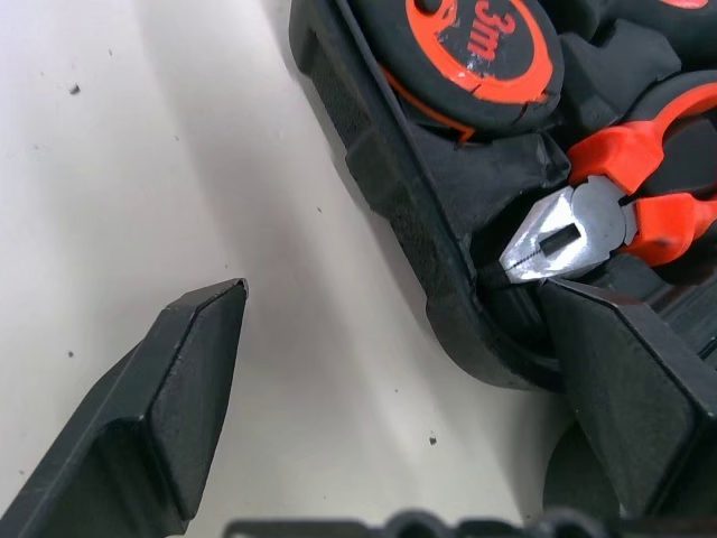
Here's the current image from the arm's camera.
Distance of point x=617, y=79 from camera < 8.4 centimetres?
no

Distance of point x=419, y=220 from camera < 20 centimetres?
yes

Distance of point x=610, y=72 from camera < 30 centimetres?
yes

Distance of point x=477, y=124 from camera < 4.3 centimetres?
no

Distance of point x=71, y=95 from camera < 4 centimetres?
no

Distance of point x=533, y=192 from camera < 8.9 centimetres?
no

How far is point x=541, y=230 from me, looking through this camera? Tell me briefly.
Point x=541, y=230 has a depth from the camera of 10.9 centimetres.

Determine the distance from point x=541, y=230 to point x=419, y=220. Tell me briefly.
Measured point to point, point x=541, y=230 and point x=419, y=220 are 3.4 centimetres apart.

